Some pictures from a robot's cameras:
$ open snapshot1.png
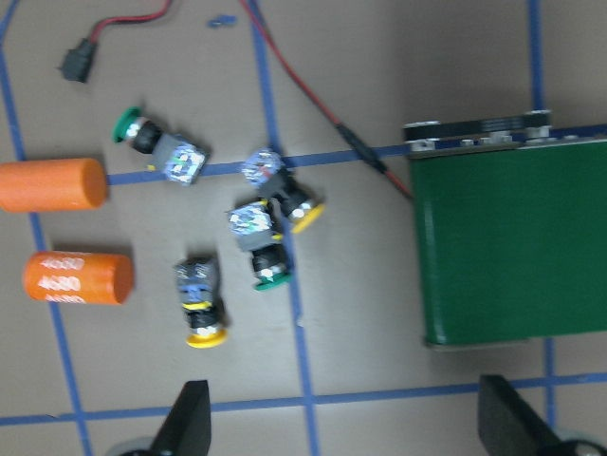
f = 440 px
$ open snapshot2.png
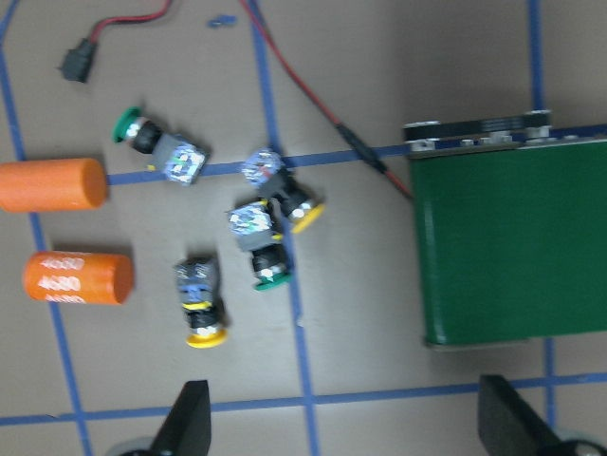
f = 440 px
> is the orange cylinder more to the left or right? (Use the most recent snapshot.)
Left.
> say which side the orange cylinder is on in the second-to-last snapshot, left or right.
Left.
